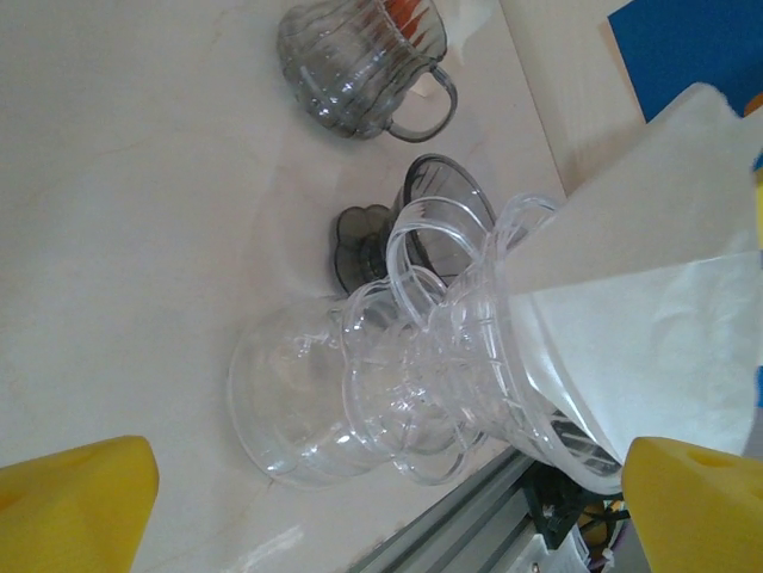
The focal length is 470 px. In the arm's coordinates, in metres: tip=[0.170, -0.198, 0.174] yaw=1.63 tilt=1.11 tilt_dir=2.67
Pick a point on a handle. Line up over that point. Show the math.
Handle: at (403, 134)
Going straight down, the gripper lands at: (116, 483)
Gap right in the picture ~ 0.152 m
Gap up in the picture ~ 0.269 m
Picture right, in the arm's axes = (cos(yaw), sin(yaw)) = (cos(1.63), sin(1.63)) = (-0.059, 0.998)
Picture up, in the arm's axes = (-sin(yaw), cos(yaw)) = (-0.998, -0.059)
Move = gap right * picture right + gap up * picture up = 0.152 * (-0.059, 0.998) + 0.269 * (-0.998, -0.059) = (-0.277, 0.136) m
New position = tip + move = (0.170, -0.198) + (-0.277, 0.136) = (-0.107, -0.062) m
Distance to move = sqrt((-0.277)**2 + 0.136**2) = 0.309 m
Lined up before the move (within 0.02 m)? 0.309 >= 0.02, so no
